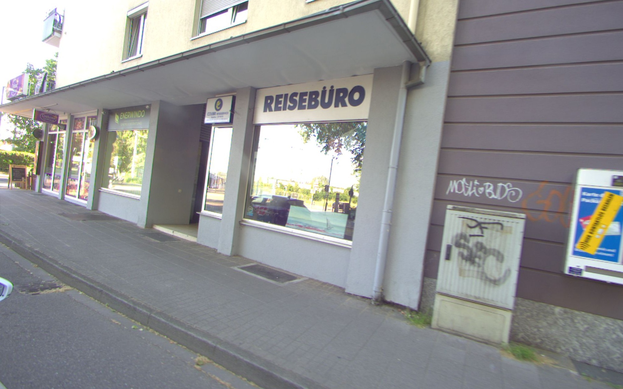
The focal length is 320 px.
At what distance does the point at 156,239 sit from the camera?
23.2ft

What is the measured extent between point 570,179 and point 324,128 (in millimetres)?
4065

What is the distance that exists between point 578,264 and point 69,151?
15.1 meters

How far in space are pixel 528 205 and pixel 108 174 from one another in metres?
11.5

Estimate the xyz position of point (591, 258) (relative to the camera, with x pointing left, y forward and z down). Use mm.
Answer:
(-2688, 3094, 514)

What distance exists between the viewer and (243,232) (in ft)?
20.3

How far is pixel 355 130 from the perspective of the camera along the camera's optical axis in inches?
241

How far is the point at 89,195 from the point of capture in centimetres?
1040

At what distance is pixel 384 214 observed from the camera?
4.36 meters

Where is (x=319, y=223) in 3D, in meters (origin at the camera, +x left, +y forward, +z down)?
(-0.11, 5.37, 0.32)

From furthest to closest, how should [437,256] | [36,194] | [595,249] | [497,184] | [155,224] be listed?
[36,194]
[155,224]
[437,256]
[497,184]
[595,249]

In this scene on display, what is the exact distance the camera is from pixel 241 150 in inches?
241

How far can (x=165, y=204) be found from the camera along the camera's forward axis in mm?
8474

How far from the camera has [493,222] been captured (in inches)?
135

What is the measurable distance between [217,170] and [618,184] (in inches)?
246

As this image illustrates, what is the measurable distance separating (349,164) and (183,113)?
199 inches

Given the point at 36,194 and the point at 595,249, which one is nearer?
the point at 595,249

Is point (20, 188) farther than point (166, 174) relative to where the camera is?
Yes

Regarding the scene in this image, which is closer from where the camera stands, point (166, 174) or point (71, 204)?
point (166, 174)

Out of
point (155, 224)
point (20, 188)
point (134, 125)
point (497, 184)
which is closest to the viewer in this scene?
point (497, 184)

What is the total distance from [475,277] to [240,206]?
4.21 metres

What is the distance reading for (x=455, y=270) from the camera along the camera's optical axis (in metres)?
3.60

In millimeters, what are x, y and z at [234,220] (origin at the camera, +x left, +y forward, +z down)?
(1496, 6120, 313)
